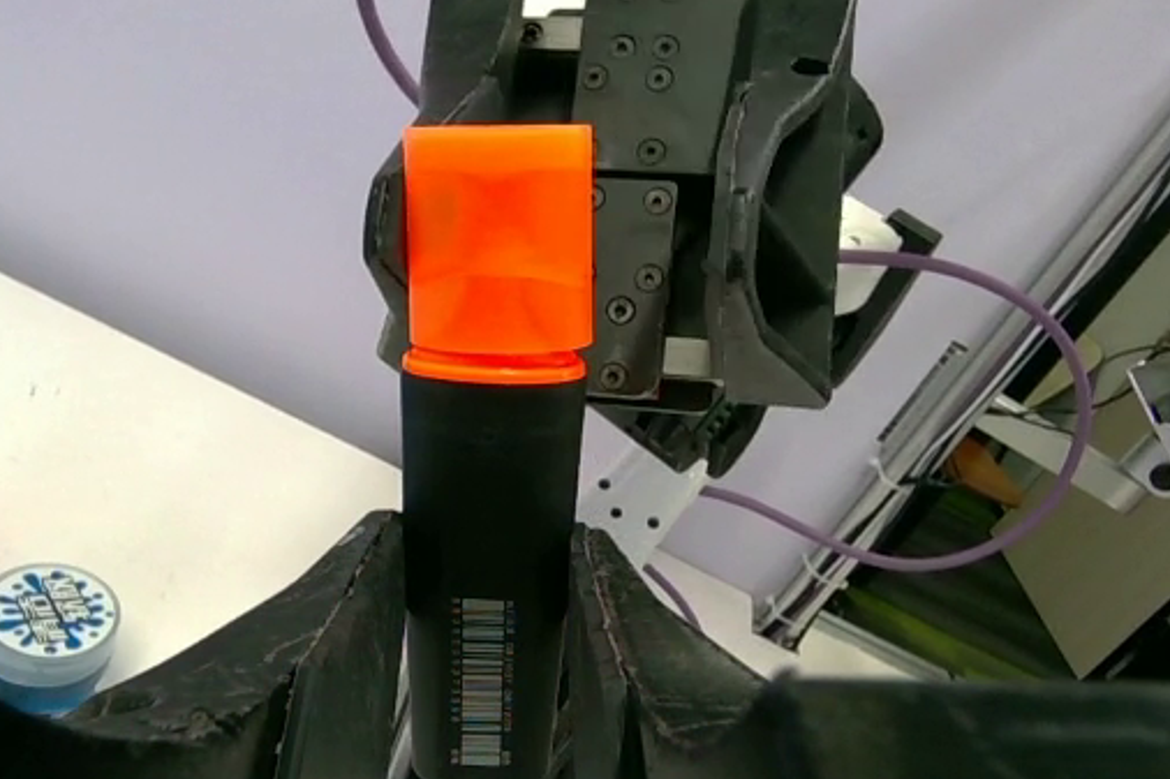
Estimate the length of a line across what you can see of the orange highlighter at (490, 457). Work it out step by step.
Actual size: about 2.6 cm
Edge pixels: (402, 456), (578, 458)
Size in the image = sqrt((578 - 402)^2 + (458 - 456)^2) = 176 px
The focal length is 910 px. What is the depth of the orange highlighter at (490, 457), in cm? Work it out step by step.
Depth = focal length * actual size / size in the image = 910 * 2.6 / 176 = 13.4 cm
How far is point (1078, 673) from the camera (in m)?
2.964
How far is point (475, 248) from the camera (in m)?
0.125
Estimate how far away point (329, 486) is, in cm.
72.5
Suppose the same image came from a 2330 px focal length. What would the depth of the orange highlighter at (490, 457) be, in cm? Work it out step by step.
Depth = focal length * actual size / size in the image = 2330 * 2.6 / 176 = 34.4 cm
